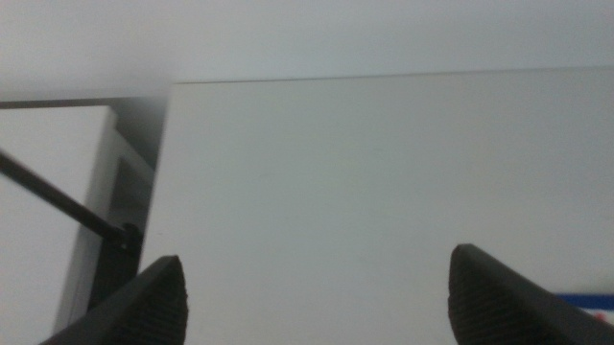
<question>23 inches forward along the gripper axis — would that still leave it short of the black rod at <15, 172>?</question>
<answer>no</answer>
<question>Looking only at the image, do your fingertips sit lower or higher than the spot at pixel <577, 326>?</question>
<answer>In the image, the fingertips appear higher than the spot at pixel <577, 326>.</answer>
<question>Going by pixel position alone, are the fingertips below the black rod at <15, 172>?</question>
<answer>Yes.</answer>
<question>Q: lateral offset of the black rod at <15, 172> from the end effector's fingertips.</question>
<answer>Something like 10.7 inches to the left.</answer>
